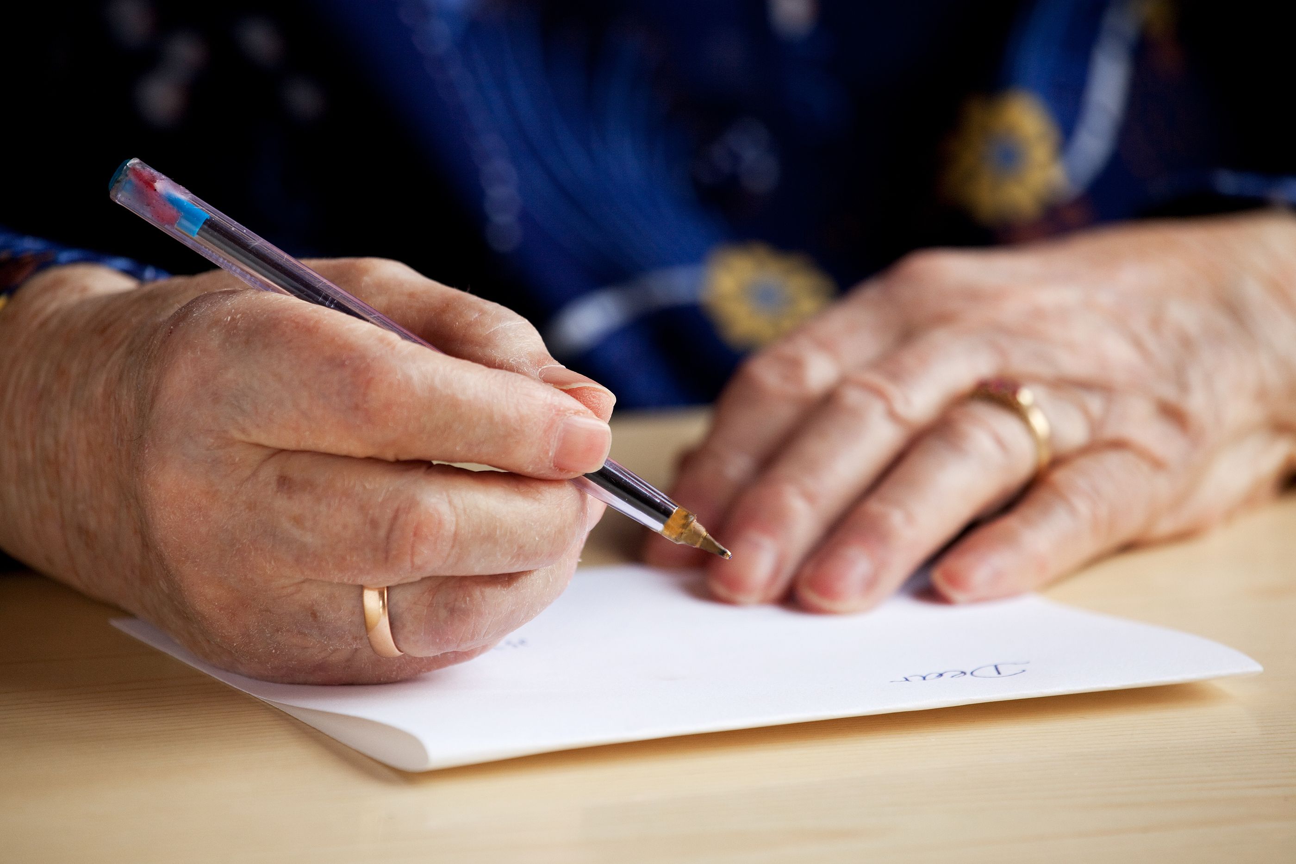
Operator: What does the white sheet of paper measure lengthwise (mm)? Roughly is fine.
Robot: around 204 millimetres
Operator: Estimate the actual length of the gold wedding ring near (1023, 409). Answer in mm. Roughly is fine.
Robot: around 24 millimetres
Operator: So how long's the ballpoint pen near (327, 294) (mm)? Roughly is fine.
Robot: around 120 millimetres
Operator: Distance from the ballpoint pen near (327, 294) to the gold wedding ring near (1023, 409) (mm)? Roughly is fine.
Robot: around 177 millimetres
